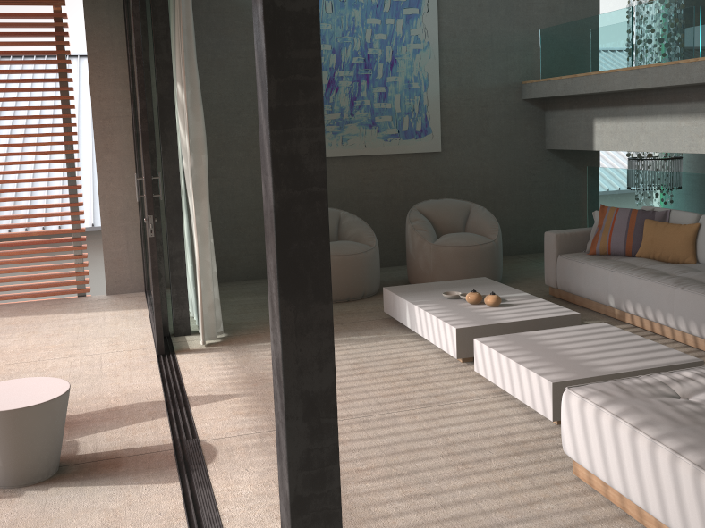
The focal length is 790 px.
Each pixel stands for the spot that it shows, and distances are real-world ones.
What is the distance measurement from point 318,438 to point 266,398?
2.87 metres

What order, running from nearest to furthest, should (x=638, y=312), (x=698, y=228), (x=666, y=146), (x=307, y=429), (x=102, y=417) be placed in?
(x=307, y=429)
(x=102, y=417)
(x=638, y=312)
(x=698, y=228)
(x=666, y=146)

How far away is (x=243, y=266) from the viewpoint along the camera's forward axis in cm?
820

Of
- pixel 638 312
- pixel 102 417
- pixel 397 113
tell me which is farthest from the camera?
pixel 397 113

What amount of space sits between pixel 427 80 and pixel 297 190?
23.0 feet

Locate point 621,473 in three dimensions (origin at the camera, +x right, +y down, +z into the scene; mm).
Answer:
(1016, 789, 3010)

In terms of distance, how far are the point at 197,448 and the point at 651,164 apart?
6.74 meters

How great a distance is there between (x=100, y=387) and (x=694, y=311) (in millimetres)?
3807

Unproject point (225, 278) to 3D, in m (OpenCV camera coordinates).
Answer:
(-1.30, 0.14, 8.16)

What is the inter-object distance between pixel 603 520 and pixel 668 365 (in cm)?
130

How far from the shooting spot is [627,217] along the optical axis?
21.1 feet

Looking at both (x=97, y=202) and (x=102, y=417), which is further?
(x=97, y=202)

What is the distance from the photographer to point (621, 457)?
9.84 ft

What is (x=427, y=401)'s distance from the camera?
444cm

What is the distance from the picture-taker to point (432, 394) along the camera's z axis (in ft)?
14.9

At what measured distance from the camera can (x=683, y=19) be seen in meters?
6.49

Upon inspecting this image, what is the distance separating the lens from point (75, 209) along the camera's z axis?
7.74m

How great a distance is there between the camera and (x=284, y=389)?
1.76 meters

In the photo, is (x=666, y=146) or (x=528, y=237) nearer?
(x=666, y=146)

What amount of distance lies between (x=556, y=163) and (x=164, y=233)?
4469 millimetres

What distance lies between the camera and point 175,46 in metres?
5.70

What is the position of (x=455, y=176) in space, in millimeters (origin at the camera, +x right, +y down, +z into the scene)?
(1146, -974, 8715)

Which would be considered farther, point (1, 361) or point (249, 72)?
point (249, 72)
